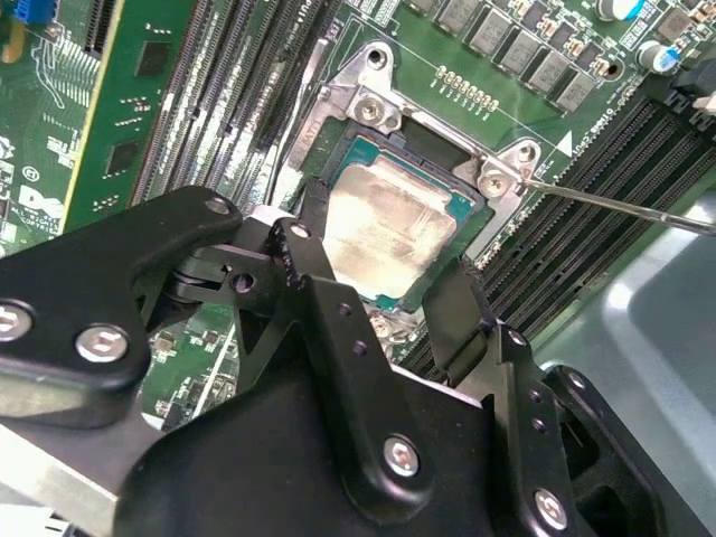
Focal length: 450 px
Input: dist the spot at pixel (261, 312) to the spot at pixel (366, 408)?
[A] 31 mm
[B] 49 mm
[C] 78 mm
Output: [B]
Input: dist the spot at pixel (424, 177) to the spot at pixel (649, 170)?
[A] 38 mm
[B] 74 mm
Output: [B]
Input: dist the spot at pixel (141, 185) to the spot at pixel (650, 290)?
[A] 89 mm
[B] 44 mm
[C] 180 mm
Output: [C]
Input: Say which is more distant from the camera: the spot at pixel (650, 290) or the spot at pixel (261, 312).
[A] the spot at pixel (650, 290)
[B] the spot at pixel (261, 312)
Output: [A]
